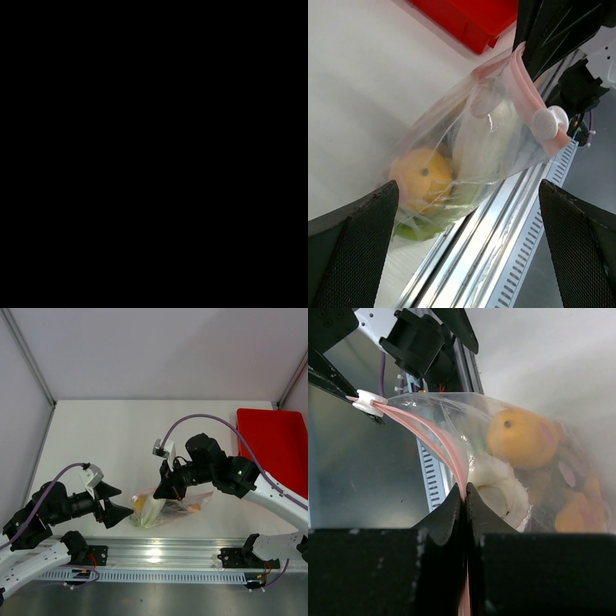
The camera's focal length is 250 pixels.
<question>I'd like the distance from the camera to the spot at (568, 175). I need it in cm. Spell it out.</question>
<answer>fifty-three centimetres</answer>
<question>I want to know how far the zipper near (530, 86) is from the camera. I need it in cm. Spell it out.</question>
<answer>thirteen centimetres</answer>
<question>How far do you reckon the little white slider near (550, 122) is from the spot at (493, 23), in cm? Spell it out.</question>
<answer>sixty-six centimetres</answer>
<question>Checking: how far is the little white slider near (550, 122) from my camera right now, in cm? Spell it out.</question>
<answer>twelve centimetres</answer>
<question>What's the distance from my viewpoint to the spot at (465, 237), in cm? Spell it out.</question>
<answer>forty-one centimetres</answer>
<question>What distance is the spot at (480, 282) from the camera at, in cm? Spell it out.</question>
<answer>thirty-nine centimetres</answer>
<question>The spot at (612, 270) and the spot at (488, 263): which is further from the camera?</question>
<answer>the spot at (488, 263)</answer>
